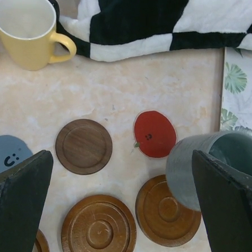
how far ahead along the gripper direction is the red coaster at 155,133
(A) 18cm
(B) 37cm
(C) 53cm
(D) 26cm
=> A
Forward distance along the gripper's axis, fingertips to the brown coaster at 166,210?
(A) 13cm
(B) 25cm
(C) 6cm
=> C
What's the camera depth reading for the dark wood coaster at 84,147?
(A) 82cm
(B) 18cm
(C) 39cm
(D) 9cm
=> C
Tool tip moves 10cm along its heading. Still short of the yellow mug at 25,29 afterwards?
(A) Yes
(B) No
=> A
